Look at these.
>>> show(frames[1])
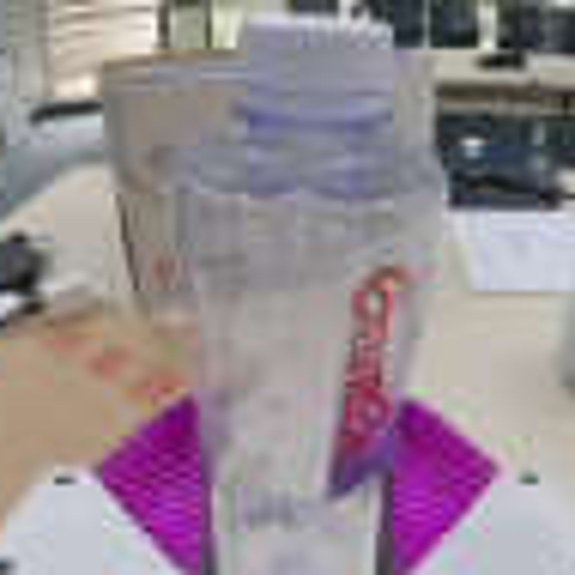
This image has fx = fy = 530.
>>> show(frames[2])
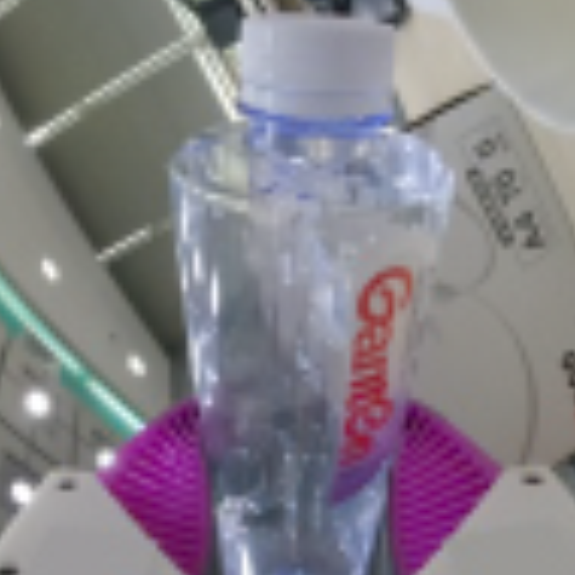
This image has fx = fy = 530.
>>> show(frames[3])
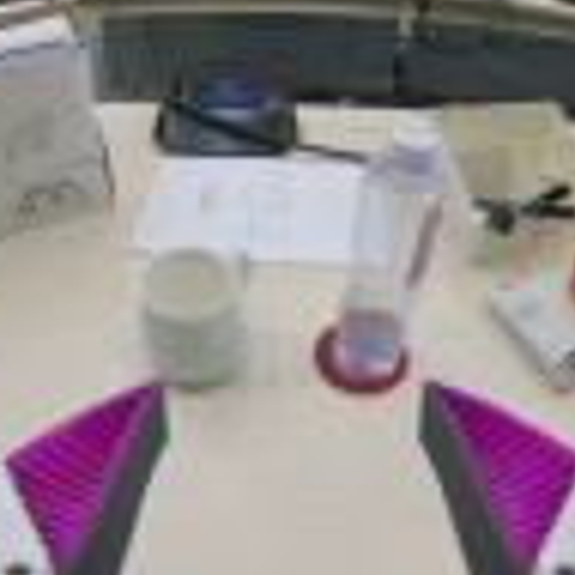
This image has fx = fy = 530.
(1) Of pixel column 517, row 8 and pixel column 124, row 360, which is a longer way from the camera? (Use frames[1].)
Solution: pixel column 517, row 8
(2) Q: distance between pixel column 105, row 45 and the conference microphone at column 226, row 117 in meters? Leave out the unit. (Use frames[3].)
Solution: 1.78
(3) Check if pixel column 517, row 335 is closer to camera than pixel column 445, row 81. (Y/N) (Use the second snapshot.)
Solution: Y
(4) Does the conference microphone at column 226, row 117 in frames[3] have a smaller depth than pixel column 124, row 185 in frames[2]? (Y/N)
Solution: Y
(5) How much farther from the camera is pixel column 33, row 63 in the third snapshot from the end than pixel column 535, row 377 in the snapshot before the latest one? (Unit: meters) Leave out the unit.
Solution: 3.93
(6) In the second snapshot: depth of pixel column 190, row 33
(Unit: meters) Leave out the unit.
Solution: 4.52
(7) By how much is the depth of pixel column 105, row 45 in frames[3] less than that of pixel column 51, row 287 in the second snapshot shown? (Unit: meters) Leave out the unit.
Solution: 1.89
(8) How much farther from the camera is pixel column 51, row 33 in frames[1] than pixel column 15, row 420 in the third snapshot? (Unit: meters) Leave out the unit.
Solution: 4.07
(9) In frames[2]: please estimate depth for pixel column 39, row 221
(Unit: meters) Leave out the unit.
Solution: 4.30
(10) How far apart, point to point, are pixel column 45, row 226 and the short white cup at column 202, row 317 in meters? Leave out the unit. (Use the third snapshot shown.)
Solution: 0.33
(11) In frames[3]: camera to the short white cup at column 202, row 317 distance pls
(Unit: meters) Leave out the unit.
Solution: 0.40
